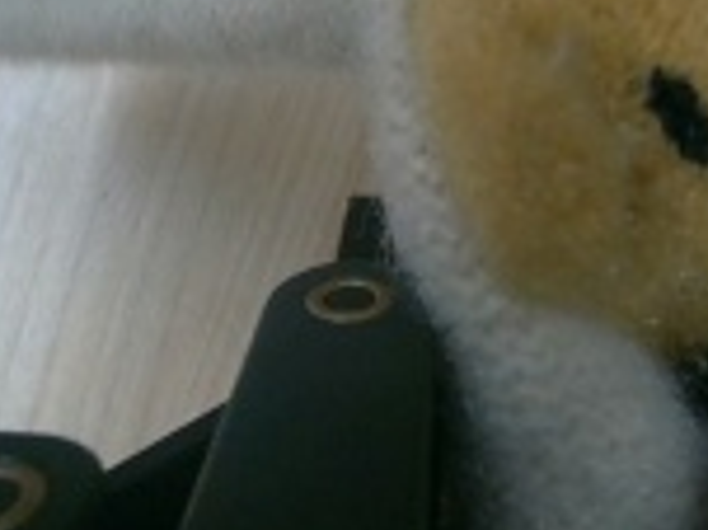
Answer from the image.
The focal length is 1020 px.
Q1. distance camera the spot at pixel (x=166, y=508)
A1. 0.075 m

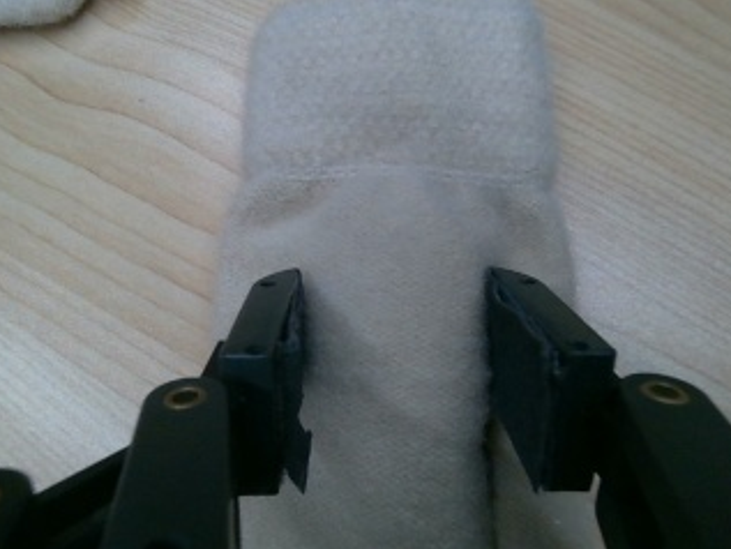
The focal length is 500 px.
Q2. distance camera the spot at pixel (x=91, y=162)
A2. 0.131 m

